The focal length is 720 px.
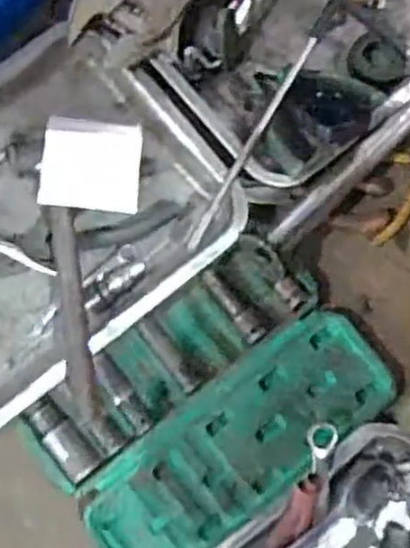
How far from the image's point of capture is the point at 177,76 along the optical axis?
2.169ft

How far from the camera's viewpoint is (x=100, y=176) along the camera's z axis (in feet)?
2.12

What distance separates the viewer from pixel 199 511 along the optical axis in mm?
630

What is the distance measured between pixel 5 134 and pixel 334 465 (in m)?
0.42

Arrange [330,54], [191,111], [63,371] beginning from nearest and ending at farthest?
[63,371], [191,111], [330,54]

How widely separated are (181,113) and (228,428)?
0.29m

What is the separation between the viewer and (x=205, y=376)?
2.122ft

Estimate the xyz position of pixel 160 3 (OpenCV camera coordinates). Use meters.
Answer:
(-0.040, -0.245, 0.646)

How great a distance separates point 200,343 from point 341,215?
18.1cm

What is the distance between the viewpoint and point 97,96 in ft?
2.30

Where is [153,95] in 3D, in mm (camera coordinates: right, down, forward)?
(-48, -164, 658)

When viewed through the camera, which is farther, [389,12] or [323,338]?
[389,12]

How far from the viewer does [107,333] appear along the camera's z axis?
2.013 feet

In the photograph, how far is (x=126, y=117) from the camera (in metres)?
0.69

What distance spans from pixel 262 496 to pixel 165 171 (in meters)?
0.31

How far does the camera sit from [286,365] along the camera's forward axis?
66.3cm

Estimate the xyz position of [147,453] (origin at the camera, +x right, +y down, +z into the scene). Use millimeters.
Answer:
(-51, 156, 627)

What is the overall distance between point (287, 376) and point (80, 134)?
0.946 feet

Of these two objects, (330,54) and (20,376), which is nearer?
(20,376)

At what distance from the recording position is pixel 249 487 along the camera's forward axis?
64.0 centimetres

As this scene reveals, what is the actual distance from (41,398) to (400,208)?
38.2cm

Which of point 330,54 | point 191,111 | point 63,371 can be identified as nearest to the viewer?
point 63,371

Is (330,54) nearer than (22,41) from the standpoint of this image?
No
